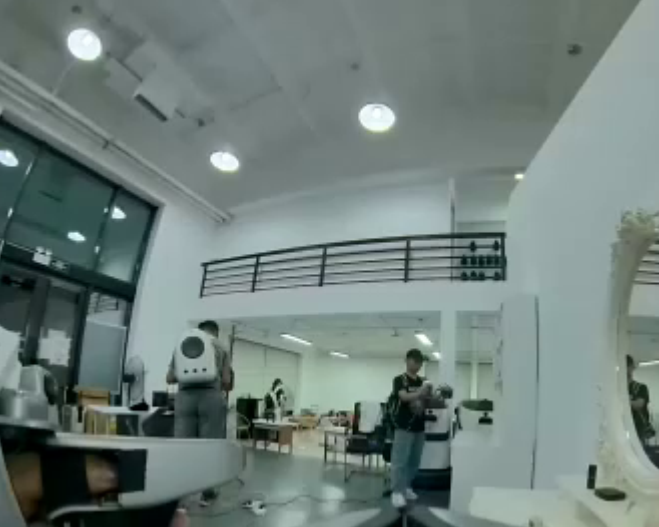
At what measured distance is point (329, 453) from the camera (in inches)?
158.56

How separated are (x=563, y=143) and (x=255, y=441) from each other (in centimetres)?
559.8

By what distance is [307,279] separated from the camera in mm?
5139

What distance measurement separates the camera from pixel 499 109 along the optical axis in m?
4.08

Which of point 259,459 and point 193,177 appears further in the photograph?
point 193,177

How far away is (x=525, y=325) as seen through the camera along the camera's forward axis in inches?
70.67

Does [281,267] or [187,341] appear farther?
[281,267]

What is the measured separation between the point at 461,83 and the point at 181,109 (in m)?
4.31

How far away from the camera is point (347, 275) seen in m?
4.83

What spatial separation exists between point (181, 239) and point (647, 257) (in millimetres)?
6914

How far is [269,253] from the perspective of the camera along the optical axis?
5.68 metres

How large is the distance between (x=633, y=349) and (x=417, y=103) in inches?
181.47

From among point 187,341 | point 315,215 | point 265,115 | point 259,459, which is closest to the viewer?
point 187,341

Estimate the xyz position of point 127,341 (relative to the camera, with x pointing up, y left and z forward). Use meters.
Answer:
(-1.142, 3.589, 4.959)

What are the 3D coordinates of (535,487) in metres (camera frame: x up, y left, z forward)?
(-1.376, -1.282, 1.259)

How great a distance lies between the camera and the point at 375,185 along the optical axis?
553.4 centimetres

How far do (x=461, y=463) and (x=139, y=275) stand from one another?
6.13m

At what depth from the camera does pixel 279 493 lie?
8.124ft

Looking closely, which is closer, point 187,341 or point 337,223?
point 187,341

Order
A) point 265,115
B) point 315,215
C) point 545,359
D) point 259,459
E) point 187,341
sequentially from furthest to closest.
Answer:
point 315,215 → point 265,115 → point 259,459 → point 187,341 → point 545,359

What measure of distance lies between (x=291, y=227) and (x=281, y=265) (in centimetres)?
79.9

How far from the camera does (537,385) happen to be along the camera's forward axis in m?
1.58

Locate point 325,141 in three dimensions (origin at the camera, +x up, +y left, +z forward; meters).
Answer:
(2.011, 0.107, 5.162)
